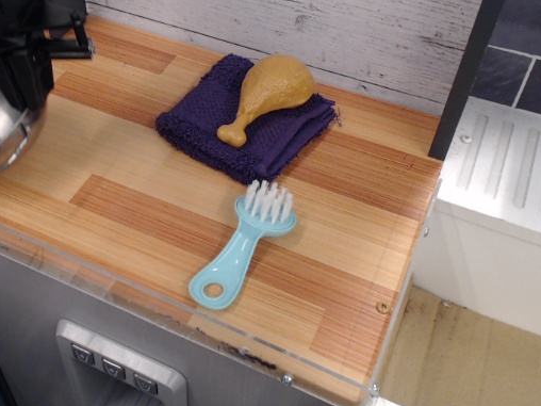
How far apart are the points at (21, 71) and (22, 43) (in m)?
0.018
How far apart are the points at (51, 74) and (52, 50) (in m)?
0.036
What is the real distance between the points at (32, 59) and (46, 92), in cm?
2.9
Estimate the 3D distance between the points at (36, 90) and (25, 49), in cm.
3.0
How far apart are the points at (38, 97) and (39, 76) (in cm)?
1.9
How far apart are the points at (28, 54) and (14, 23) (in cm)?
2.1
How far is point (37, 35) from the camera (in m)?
0.393
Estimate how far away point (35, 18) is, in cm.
38.6
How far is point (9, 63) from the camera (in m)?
0.411
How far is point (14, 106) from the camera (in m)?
0.426
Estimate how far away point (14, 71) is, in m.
0.418
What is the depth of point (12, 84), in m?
0.416
